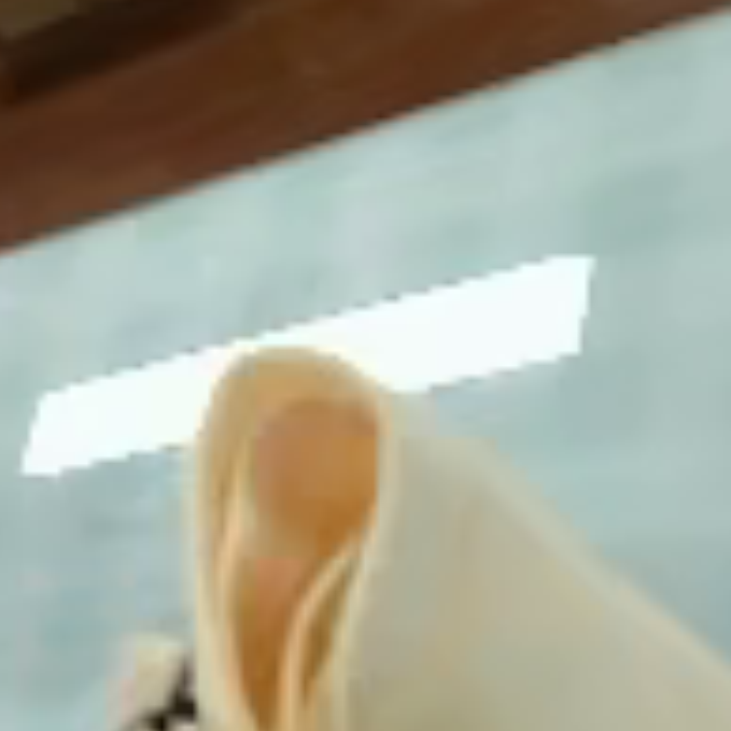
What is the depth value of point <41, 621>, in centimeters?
71.7 centimeters.
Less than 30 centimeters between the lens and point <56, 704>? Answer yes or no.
No.
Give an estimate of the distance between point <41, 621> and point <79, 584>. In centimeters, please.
2.4 centimeters.
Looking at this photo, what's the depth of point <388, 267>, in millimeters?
708 millimeters.
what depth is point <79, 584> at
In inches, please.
28.1 inches.
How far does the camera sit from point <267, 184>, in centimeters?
77.7 centimeters.
